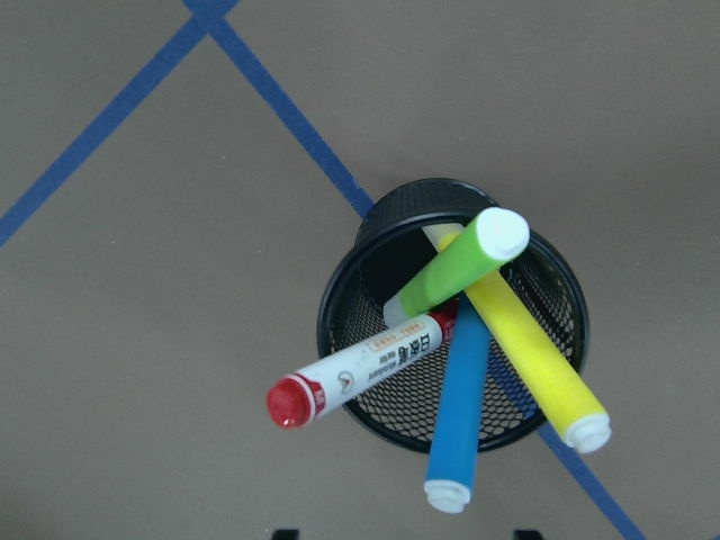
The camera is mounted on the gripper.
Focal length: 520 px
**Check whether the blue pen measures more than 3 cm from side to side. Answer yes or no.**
no

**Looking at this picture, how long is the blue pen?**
7.3 cm

